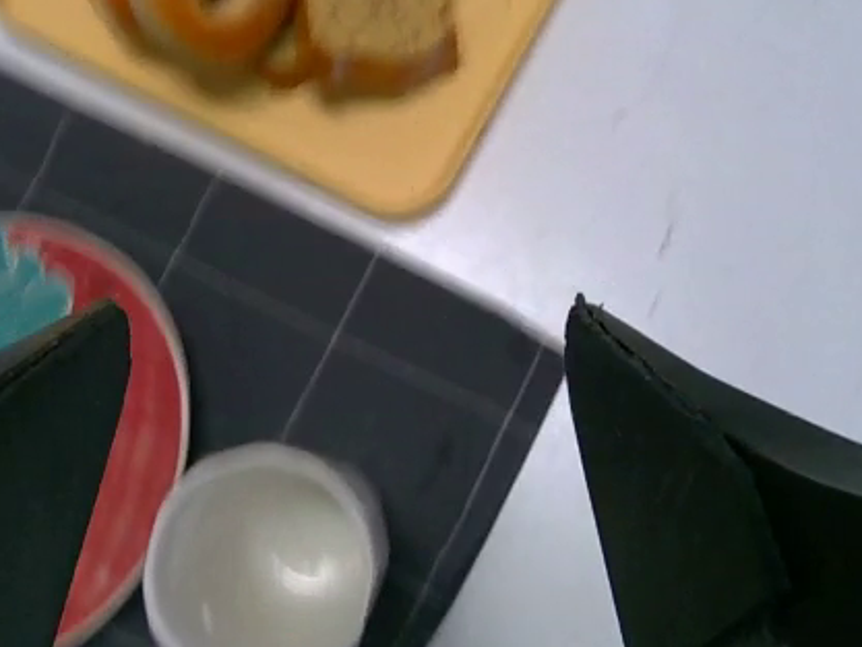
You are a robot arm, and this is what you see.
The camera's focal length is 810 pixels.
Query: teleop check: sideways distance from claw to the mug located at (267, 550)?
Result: Approximately 3.8 centimetres left.
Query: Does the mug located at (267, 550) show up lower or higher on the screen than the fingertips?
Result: The mug located at (267, 550) is lower in the picture.
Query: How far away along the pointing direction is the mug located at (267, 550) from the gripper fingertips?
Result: Roughly 2.0 centimetres ahead of the tips.
